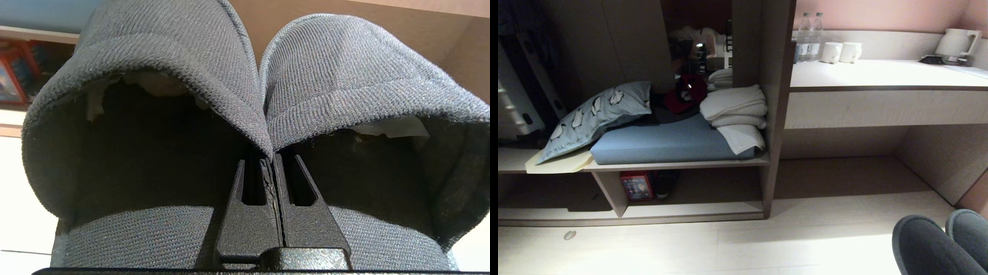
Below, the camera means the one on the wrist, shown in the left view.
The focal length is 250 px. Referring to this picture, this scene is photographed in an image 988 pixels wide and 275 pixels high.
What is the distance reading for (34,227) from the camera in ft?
2.345

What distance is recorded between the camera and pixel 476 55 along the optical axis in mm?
1031

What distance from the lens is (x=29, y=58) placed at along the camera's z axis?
3.054 feet

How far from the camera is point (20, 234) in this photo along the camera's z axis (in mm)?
697

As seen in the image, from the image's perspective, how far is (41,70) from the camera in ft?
3.218

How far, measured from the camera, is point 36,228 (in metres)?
0.713
